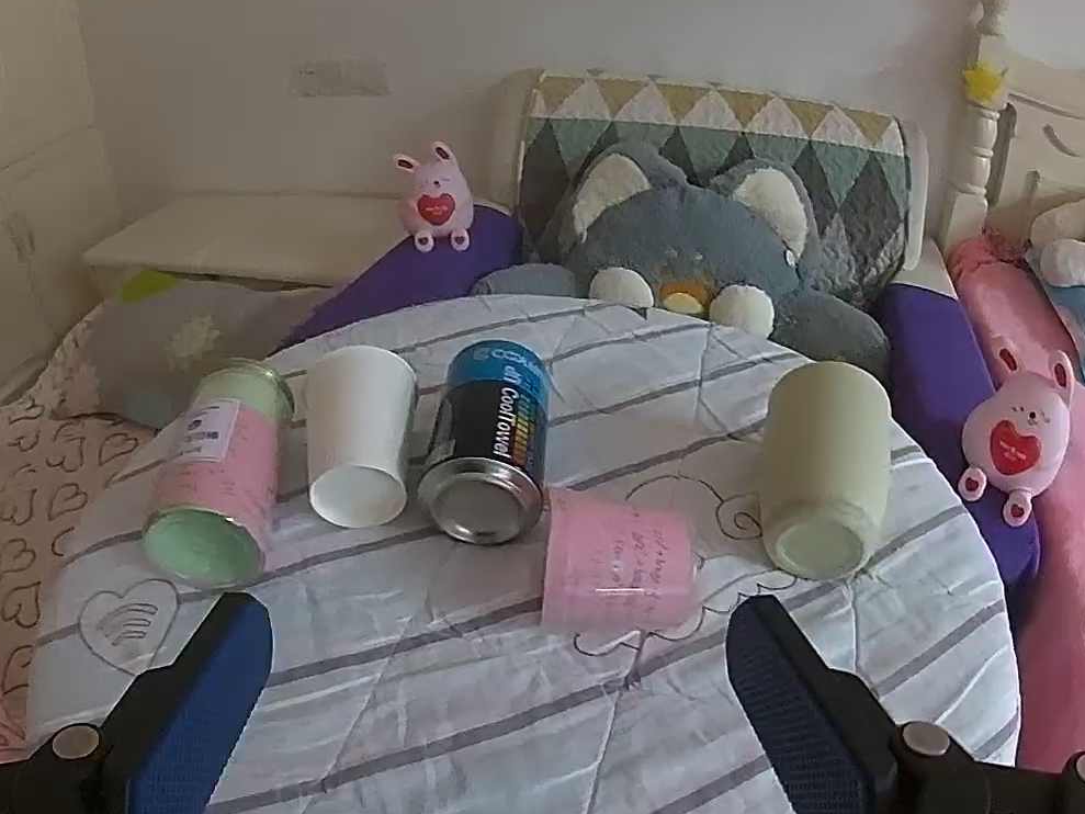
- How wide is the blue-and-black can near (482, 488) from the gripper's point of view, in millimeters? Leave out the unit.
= 58
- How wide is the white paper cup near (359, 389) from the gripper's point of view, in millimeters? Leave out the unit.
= 55
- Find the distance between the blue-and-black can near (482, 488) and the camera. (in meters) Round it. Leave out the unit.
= 0.33
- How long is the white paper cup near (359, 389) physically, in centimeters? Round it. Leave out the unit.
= 10
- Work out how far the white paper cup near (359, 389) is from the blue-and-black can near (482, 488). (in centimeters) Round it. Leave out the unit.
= 9
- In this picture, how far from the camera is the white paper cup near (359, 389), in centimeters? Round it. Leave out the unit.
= 37
